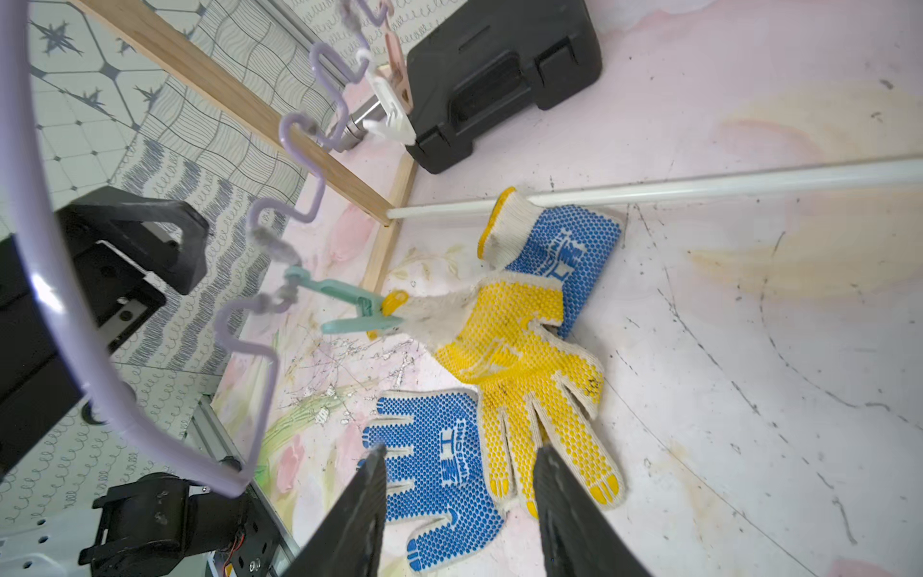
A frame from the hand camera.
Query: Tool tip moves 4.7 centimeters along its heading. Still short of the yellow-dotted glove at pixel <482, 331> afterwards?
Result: Yes
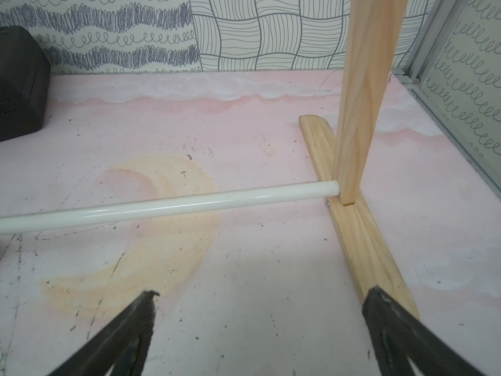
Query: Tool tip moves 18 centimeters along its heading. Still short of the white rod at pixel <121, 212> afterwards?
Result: No
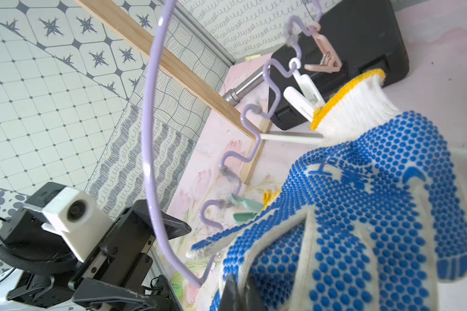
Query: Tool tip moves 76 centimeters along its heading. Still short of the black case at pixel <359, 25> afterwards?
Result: No
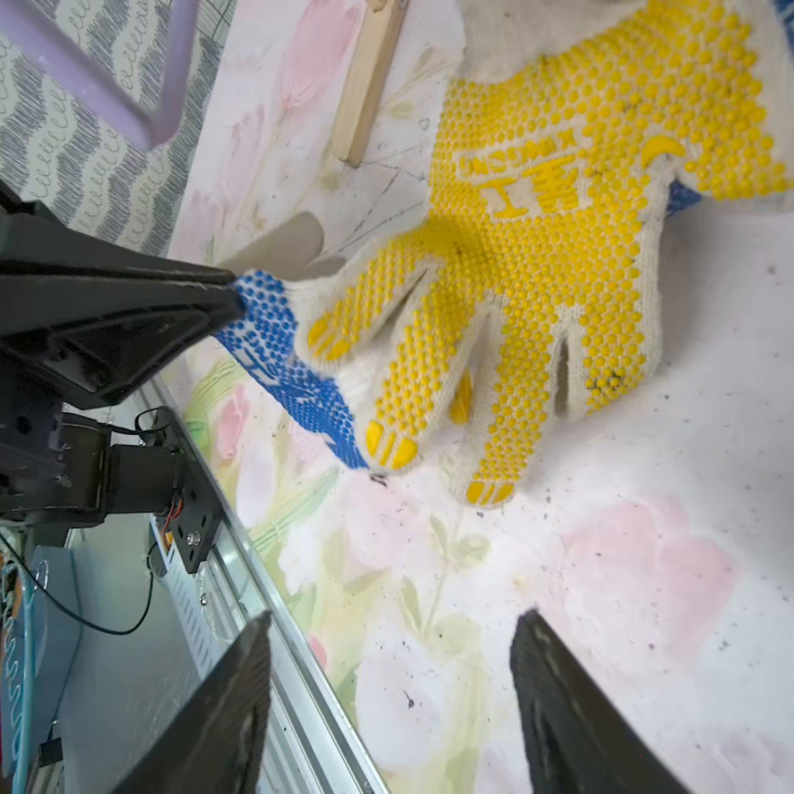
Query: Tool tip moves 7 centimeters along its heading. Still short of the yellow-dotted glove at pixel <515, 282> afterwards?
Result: Yes
